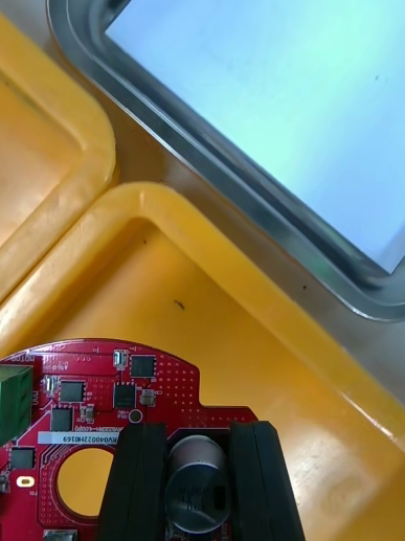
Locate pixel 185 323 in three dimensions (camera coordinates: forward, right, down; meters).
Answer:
(0.244, -0.010, 0.031)

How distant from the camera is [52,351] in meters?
0.113

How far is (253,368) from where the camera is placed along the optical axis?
252 mm

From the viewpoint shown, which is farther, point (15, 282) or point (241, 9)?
point (241, 9)

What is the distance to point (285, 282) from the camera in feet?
0.809

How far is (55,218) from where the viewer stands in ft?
0.542

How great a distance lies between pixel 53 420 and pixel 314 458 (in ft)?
0.669

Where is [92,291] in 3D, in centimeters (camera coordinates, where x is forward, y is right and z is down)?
(23.7, -6.3, 1.2)

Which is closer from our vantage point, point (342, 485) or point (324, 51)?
point (324, 51)

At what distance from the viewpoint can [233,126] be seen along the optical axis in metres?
0.226

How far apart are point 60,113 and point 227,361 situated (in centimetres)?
16.4

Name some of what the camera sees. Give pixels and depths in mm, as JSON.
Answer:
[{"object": "round red circuit board", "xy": [85, 408], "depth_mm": 113}]

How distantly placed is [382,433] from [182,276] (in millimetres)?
128

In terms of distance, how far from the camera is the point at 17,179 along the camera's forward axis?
8.84 inches

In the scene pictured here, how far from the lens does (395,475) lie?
0.272m

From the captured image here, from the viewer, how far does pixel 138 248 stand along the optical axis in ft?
0.771

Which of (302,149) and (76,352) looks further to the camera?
(302,149)

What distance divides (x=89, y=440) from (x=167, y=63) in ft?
0.627
